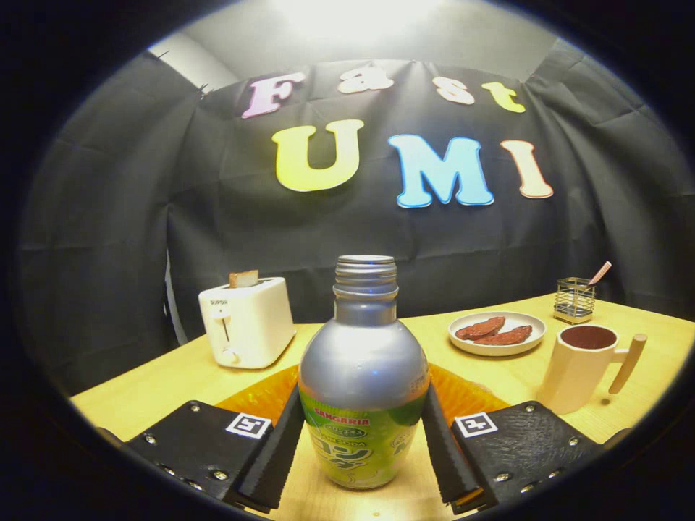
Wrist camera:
Is it the case that the point at (x=417, y=378) is closer to the camera than the point at (x=276, y=189)? Reply YES or NO. YES
From the camera, how far is the point at (x=374, y=406)? Use cm. It's about 7.8 cm away.
Checking: how far is the point at (x=462, y=284) from my camera right now? Use cm. I'd estimate 65.5 cm.
how far is it the point at (x=368, y=94) to the point at (x=311, y=278)
Use cm. Roughly 80.4 cm in a straight line.
Which is closer: the point at (x=522, y=327), the point at (x=368, y=94)? The point at (x=522, y=327) is in front.
Between the point at (x=276, y=189) and the point at (x=522, y=327), what's the distance? Use cm. Best guess: 77.6 cm.
